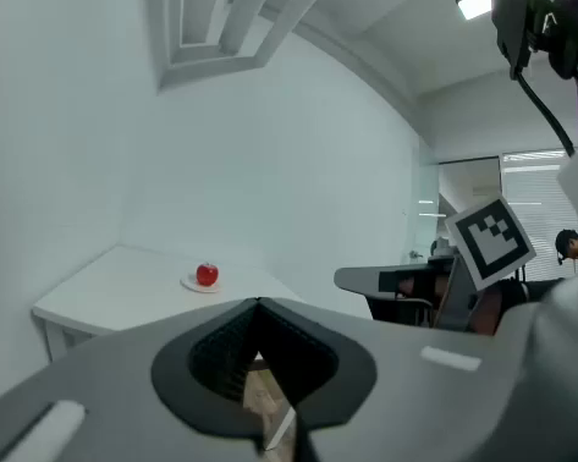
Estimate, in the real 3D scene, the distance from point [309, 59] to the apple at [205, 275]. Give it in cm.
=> 159.8
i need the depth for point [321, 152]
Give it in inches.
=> 46.6
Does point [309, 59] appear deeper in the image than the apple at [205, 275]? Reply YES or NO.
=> YES.
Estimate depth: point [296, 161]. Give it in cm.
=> 108.9
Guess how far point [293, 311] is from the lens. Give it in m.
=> 0.095
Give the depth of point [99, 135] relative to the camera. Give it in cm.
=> 32.5
